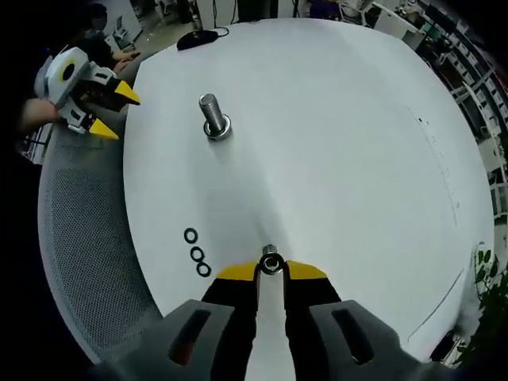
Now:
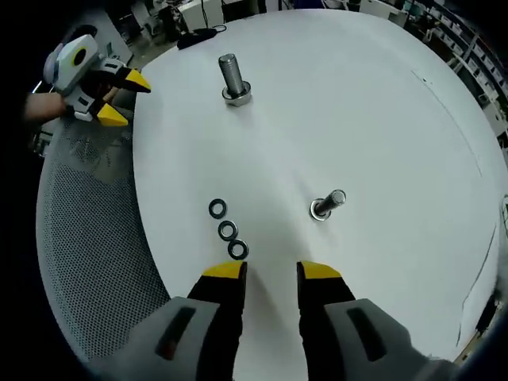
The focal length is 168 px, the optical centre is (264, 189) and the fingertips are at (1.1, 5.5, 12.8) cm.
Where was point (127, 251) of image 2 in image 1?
[117, 254]
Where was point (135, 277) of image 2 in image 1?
[125, 279]
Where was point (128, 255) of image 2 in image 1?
[118, 259]
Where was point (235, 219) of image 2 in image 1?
[203, 246]
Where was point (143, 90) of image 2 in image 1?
[132, 103]
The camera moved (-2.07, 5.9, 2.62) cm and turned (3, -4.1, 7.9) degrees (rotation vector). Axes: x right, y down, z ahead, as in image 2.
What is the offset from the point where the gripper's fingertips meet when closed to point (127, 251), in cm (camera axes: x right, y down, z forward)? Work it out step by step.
Match in image 1: (117, 254)
Lens distortion: too large to triangulate
Depth: about 15.0 cm
Right of the camera: about -17.7 cm
Down from the camera: about 8.0 cm
Offset = (right, down, depth) - fingertips = (-17.7, 8.0, 15.0) - (1.1, 5.5, 12.8) = (-18.8, 2.5, 2.2) cm
Between the fingers? no
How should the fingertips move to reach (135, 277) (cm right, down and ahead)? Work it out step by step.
Match in image 1: (125, 279)
Lens distortion: too large to triangulate
Depth: about 14.1 cm
Right of the camera: about -16.3 cm
Down from the camera: about 11.2 cm
Offset = (right, down, depth) - fingertips = (-16.3, 11.2, 14.1) - (1.1, 5.5, 12.8) = (-17.4, 5.7, 1.3) cm
Between the fingers? no
